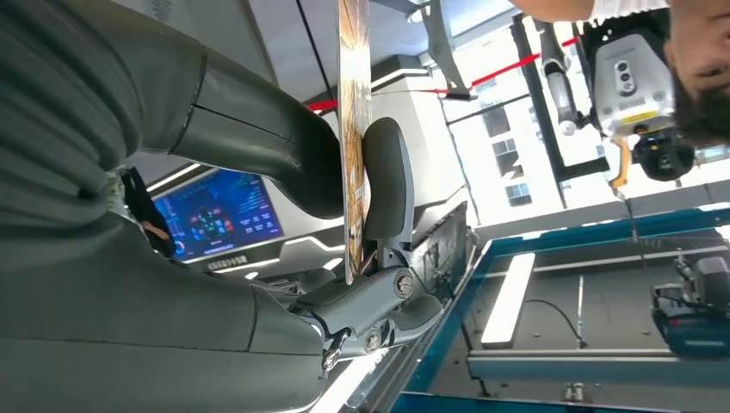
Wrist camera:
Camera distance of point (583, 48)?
around 163.6 cm
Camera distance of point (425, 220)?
around 559.6 cm
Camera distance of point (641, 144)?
around 160.5 cm
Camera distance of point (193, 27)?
around 110.0 cm
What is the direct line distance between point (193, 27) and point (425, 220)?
around 477.4 cm
